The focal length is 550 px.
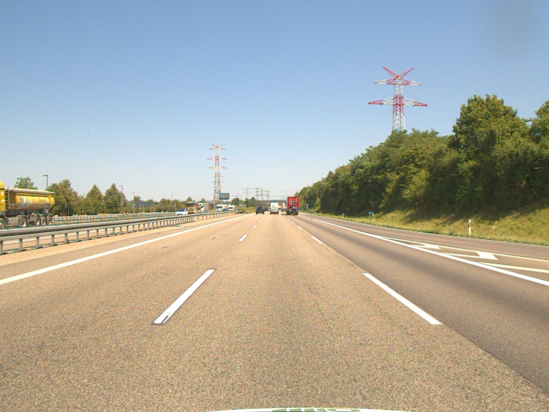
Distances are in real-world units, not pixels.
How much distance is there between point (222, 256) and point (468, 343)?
11900 mm

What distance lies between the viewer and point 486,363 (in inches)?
222

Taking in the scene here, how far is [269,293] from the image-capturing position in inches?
400

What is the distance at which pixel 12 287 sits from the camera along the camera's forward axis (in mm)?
10369

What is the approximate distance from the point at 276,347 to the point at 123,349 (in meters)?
1.65

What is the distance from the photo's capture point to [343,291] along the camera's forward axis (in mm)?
10483

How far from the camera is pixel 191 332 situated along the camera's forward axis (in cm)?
689

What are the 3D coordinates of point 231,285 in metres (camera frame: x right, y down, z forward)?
(-0.87, 1.53, 11.22)

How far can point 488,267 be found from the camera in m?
15.3

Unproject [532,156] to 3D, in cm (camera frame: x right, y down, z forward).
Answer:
(1742, -318, 3705)

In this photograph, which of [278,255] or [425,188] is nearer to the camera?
[278,255]

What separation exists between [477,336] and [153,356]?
390cm

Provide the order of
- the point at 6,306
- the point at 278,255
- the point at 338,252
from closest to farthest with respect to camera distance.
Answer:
the point at 6,306
the point at 278,255
the point at 338,252

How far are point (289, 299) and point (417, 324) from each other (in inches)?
99.6

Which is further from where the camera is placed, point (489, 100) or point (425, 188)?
point (425, 188)

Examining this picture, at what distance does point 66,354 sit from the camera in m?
5.85

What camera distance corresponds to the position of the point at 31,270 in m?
13.2

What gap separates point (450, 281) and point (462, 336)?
18.1 ft

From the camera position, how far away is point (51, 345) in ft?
20.4

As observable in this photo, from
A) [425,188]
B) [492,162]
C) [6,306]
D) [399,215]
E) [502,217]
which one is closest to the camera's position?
[6,306]

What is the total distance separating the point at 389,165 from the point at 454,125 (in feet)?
81.4

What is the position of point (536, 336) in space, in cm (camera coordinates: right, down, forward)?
(325, 155, 682)

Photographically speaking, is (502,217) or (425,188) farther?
(425,188)
